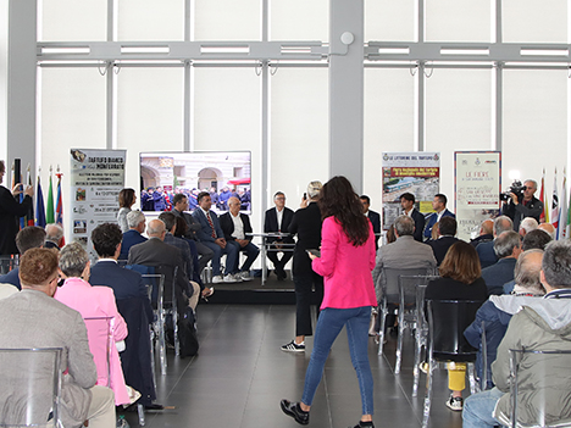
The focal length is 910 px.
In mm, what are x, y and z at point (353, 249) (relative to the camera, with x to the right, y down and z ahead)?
(399, 207, 5381)

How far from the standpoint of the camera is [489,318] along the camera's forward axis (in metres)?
4.88

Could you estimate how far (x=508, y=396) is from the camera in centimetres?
411

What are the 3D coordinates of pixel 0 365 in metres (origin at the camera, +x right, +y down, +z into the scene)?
(-1.17, 0.62, 3.78)

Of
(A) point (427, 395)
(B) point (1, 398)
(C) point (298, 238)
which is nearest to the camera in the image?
(B) point (1, 398)

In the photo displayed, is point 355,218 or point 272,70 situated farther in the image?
point 272,70

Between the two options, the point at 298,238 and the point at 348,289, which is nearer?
the point at 348,289

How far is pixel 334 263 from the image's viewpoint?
17.7 feet

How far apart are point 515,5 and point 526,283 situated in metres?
11.3

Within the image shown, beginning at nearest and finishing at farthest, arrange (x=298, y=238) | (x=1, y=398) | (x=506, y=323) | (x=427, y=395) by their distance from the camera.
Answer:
(x=1, y=398), (x=506, y=323), (x=427, y=395), (x=298, y=238)

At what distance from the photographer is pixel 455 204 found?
13613 mm

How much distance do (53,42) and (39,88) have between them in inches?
31.3

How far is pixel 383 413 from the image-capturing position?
6092 millimetres

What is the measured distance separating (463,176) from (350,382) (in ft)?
23.1

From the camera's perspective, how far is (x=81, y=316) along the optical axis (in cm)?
424

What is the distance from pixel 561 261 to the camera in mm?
4051

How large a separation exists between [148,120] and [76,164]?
257 cm

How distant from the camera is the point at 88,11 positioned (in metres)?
14.9

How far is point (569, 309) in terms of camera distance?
3.93 metres

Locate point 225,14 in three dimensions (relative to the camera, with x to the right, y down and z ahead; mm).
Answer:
(-984, -3272, 14896)

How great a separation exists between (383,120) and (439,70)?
1.21 meters

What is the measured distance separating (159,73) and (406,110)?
408cm

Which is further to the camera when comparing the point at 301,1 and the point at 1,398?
the point at 301,1
